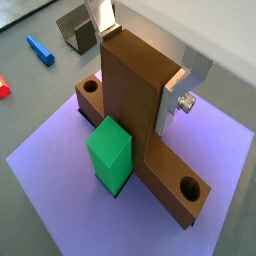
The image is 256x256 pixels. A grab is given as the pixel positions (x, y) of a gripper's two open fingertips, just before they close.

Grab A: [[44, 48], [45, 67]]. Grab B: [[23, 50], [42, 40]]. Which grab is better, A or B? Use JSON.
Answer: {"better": "B", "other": "slips"}

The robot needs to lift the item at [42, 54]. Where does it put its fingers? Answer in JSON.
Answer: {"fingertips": [[32, 57], [46, 47]]}

